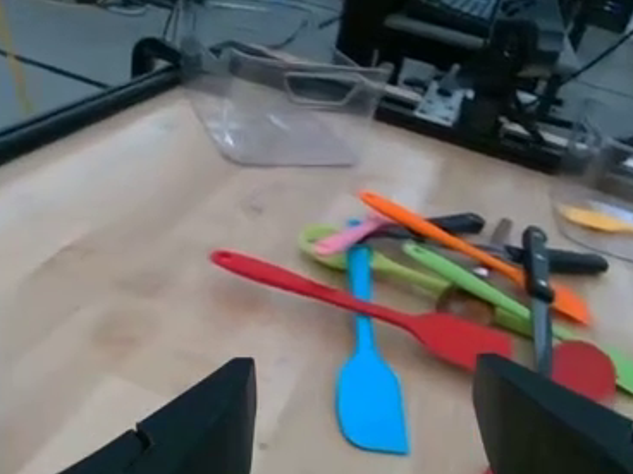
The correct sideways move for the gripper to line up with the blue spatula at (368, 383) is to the right.
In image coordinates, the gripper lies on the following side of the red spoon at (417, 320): left.
